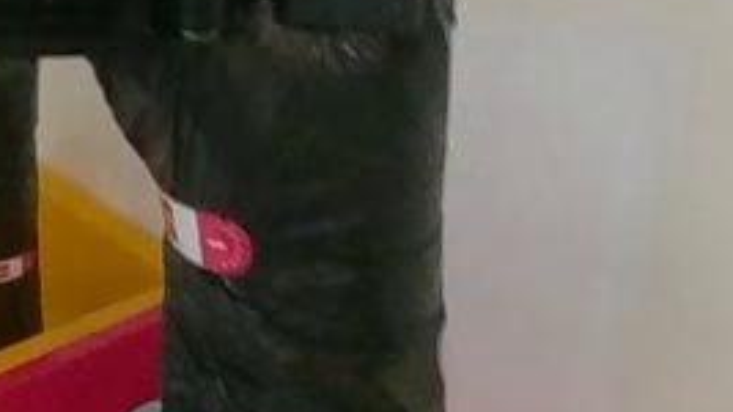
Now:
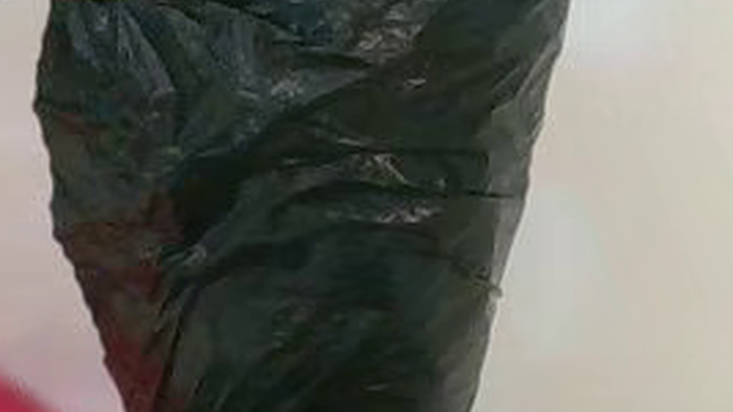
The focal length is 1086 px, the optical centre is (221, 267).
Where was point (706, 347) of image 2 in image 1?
out of view
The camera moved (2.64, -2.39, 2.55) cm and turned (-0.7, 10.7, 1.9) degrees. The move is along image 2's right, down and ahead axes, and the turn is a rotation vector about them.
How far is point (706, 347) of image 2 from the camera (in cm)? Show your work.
Match in image 1: out of view, so can't triangulate
Depth by eye: about 24.7 cm
